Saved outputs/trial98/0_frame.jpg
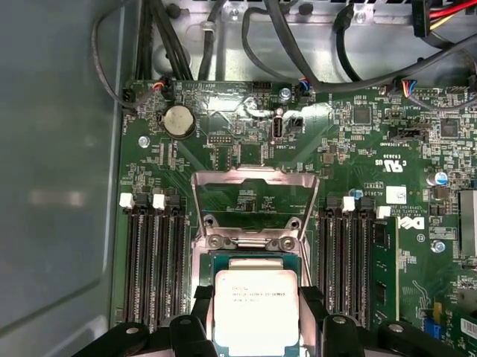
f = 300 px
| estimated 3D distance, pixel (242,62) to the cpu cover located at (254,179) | 90 millimeters. |
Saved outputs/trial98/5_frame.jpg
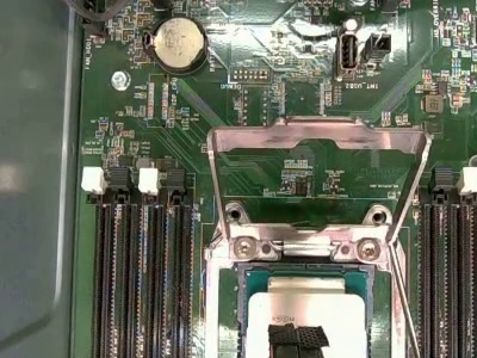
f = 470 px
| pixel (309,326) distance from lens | 157 millimeters. |
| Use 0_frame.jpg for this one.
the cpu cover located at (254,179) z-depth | 195 millimeters. |
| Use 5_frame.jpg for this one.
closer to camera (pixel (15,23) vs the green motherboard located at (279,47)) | Pixel (15,23). |
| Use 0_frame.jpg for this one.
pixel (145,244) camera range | 191 millimeters. |
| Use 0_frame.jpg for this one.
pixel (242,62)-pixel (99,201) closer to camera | Pixel (99,201). |
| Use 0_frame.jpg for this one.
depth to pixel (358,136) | 196 millimeters. |
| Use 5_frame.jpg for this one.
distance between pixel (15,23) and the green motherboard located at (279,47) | 93 millimeters. |
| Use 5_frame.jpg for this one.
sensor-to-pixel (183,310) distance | 183 millimeters. |
